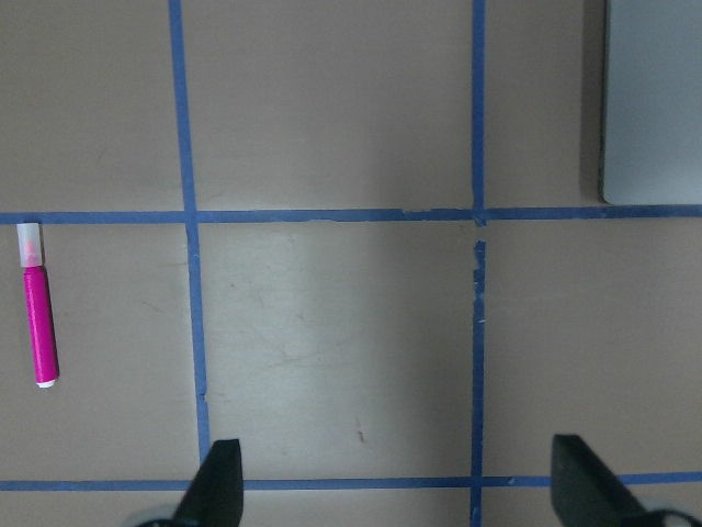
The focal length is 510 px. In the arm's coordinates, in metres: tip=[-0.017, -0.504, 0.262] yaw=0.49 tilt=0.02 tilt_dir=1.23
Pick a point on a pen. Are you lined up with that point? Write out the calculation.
Pen: pixel (27, 231)
Spot straight below the gripper: (366, 301)
Gap right in the picture ≈ -0.277 m
Gap up in the picture ≈ 0.065 m
Picture right, in the arm's axes = (cos(yaw), sin(yaw)) = (cos(0.49), sin(0.49)) = (0.882, 0.471)
Picture up, in the arm's axes = (-sin(yaw), cos(yaw)) = (-0.471, 0.882)
Move = gap right · picture right + gap up · picture up = -0.277 · (0.882, 0.471) + 0.065 · (-0.471, 0.882) = (-0.275, -0.073) m
New position = tip + move = (-0.017, -0.504) + (-0.275, -0.073) = (-0.292, -0.577) m
Distance to move = √((-0.275)² + (-0.073)²) = 0.285 m
Lined up (within 0.02 m)? 0.285 ≥ 0.02, so no
